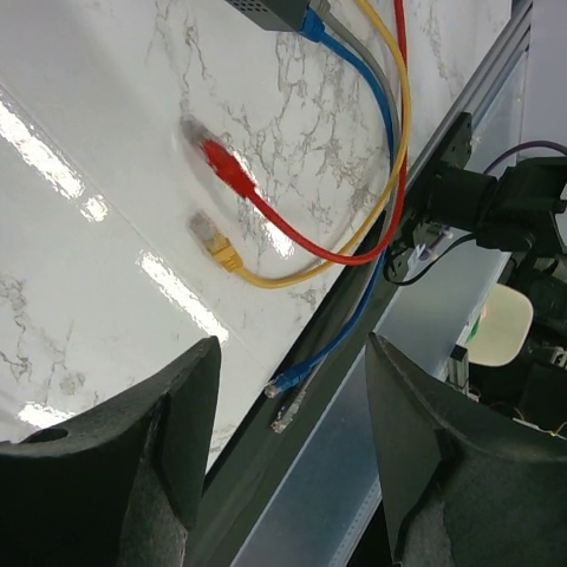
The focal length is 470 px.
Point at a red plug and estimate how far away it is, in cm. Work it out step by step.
Position in the image: (221, 160)
Edge pixels: (201, 142), (253, 194)
Size in the image = √((253 - 201)² + (194 - 142)²) = 74 px
True size ≈ 4.4 cm
Distance = focal length × true size / size in the image = 470 × 4.4 / 74 = 27.9 cm
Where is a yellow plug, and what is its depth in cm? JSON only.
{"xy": [213, 239], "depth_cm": 28.1}
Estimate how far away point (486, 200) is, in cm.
46.4
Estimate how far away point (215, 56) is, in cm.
23.7
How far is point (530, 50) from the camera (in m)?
0.648
